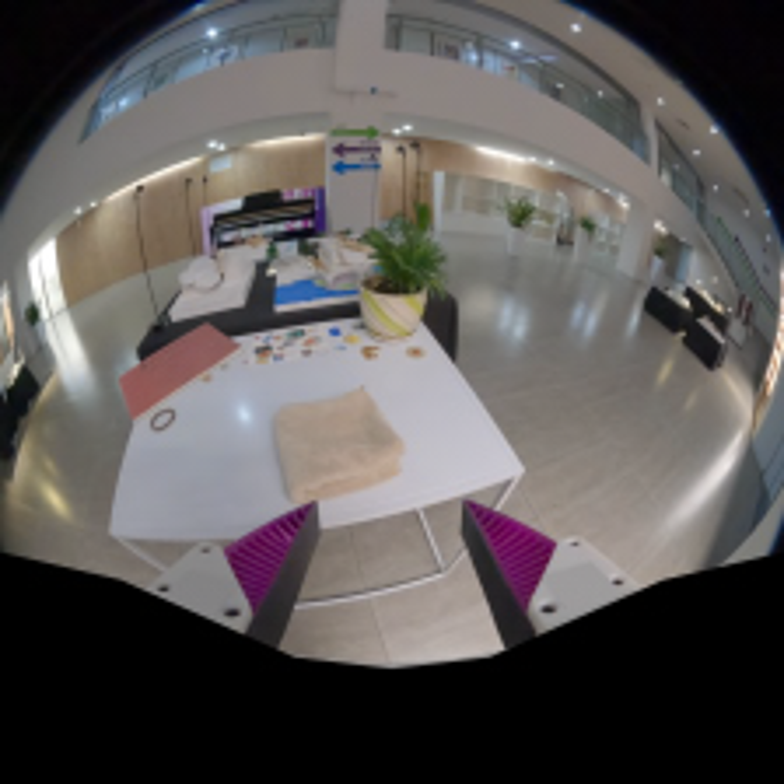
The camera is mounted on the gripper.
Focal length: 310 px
Wider than 10cm? I mean the beige towel.
yes
camera to the beige towel distance pls
Report lengths in cm.
Looks like 49.2cm.
Camera-to-plant at column 411, row 260 range? Report lengths in cm.
67.0cm.
